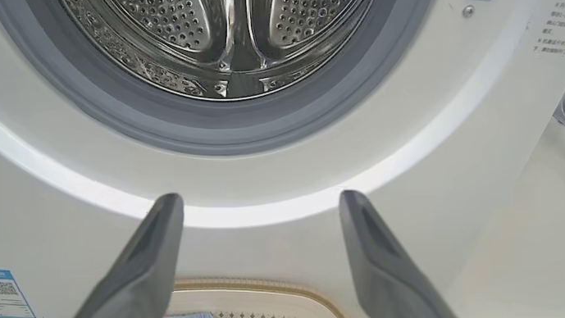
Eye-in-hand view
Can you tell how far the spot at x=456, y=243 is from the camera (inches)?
Its depth is about 16.5 in.

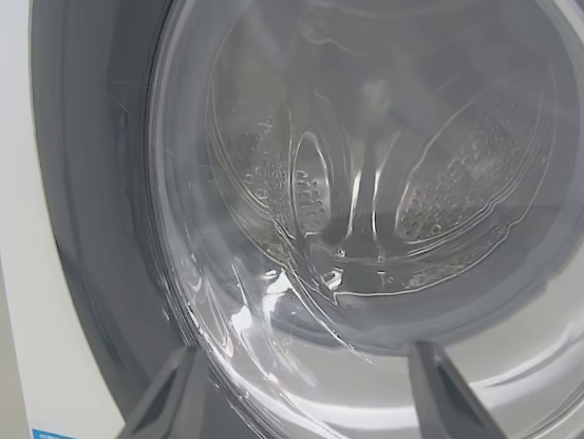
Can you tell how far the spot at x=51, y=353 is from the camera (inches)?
Its depth is about 17.9 in.

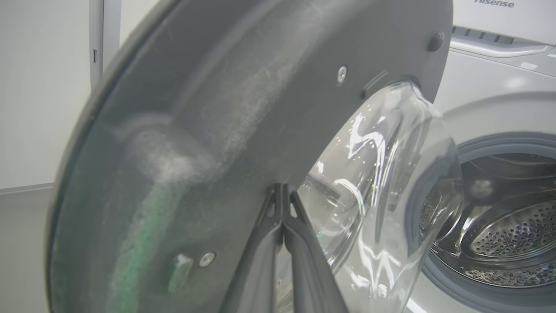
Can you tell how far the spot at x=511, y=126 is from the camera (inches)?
Its depth is about 12.4 in.

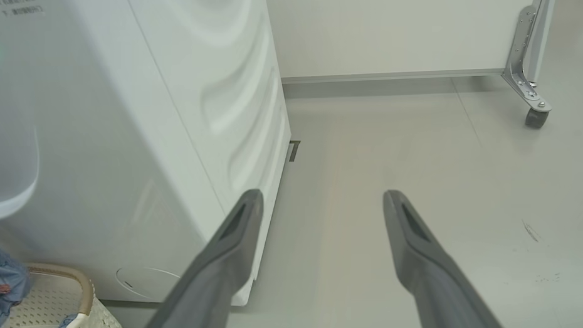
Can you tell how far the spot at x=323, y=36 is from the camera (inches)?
Its depth is about 31.6 in.

